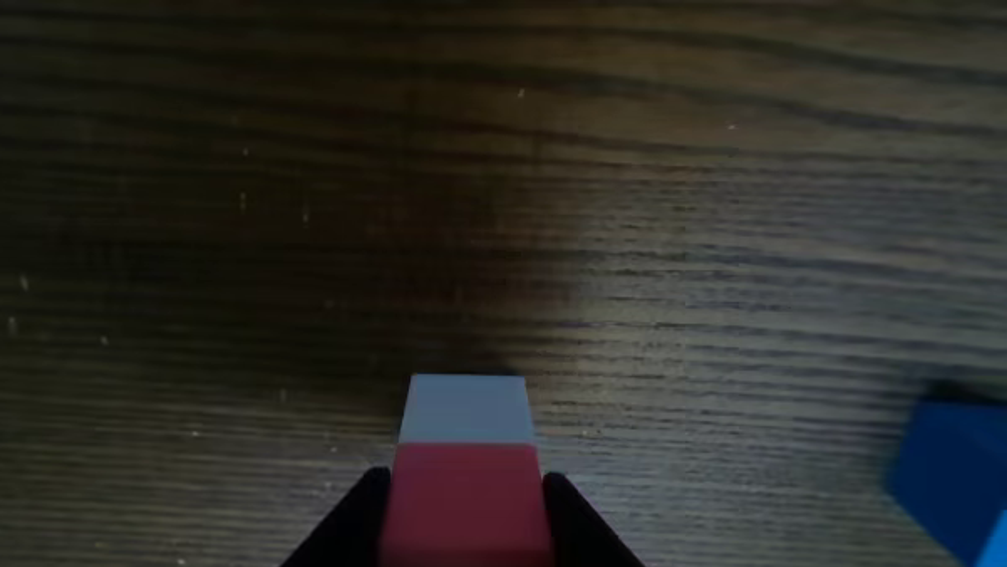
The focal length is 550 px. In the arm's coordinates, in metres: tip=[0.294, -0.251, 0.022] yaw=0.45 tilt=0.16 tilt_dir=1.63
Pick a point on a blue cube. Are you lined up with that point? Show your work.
Blue cube: pixel (949, 472)
Spot straight below the gripper: (460, 504)
Gap right in the image: about 0.105 m
Gap up in the image: about -0.008 m, after correcting for the viewing angle (in raw pixels, the point is above the landing spot)
Image right, in the arm's axes = (cos(yaw), sin(yaw)) = (cos(0.45), sin(0.45)) = (0.900, 0.435)
Image up, in the arm's axes = (-sin(yaw), cos(yaw)) = (-0.435, 0.900)
Move = gap right * image right + gap up * image up = 0.105 * (0.900, 0.435) + (-0.008) * (-0.435, 0.900) = (0.098, 0.038) m
New position = tip + move = (0.294, -0.251) + (0.098, 0.038) = (0.392, -0.213) m
Length of the move = sqrt(0.098^2 + 0.038^2) = 0.105 m
Lined up (within 0.02 m)? 0.105 >= 0.02, so no
